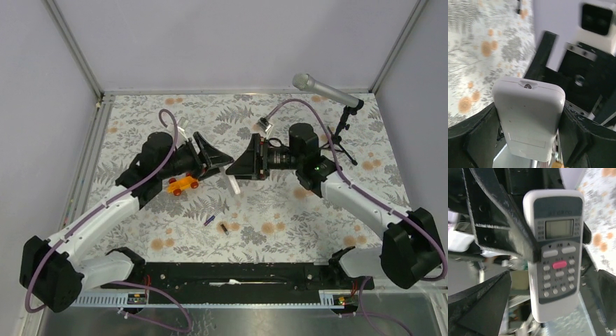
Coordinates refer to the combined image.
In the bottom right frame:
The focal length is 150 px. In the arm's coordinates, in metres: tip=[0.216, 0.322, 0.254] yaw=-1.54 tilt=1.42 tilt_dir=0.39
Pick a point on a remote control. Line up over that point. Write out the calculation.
Remote control: pixel (555, 255)
Going straight down, the gripper lands at: (557, 272)
Error right in the image ≈ 0.015 m
Error up in the image ≈ 0.013 m
Image right, in the arm's axes = (cos(yaw), sin(yaw)) = (cos(-1.54), sin(-1.54)) = (0.031, -1.000)
Image up, in the arm's axes = (-sin(yaw), cos(yaw)) = (1.000, 0.031)
Move = error right × image right + error up × image up = 0.015 × (0.031, -1.000) + 0.013 × (1.000, 0.031) = (0.013, -0.015) m
Goal = tip + move = (0.216, 0.322) + (0.013, -0.015) = (0.229, 0.307) m
Distance to move = √(0.013² + (-0.015)²) = 0.01985 m
Lined up before moving (within 0.02 m)? 0.01985 < 0.02, so yes
